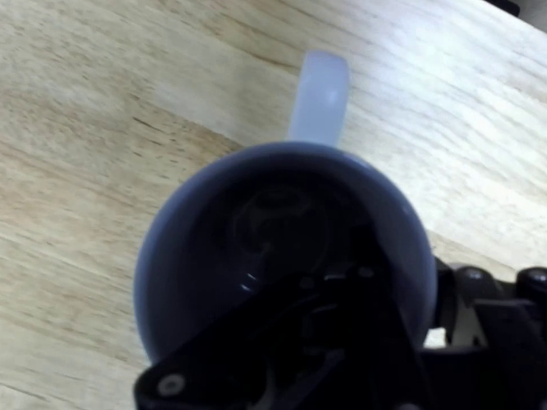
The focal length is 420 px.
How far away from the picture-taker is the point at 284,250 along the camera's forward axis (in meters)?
0.241

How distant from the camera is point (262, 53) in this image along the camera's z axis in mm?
249

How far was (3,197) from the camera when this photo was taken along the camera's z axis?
0.870ft

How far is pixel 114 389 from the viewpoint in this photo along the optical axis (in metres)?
0.281

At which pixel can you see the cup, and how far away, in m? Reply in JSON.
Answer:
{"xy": [284, 228], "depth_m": 0.237}

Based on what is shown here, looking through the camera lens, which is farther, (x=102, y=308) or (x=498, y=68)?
(x=102, y=308)

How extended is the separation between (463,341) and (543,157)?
20.5cm

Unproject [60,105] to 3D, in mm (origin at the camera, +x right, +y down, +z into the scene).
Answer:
(-124, -58, 257)

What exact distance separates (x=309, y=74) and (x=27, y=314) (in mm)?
227

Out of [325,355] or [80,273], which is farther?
[80,273]

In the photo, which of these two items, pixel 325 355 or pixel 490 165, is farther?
pixel 490 165

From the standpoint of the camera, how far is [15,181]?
0.264 meters

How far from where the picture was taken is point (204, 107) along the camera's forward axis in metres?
0.254

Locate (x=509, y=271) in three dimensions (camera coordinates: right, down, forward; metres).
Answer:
(0.155, 0.044, 0.262)

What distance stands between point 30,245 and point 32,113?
7.9 centimetres

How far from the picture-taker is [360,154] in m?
0.255

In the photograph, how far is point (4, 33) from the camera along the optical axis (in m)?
0.252

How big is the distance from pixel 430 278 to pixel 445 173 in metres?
0.154
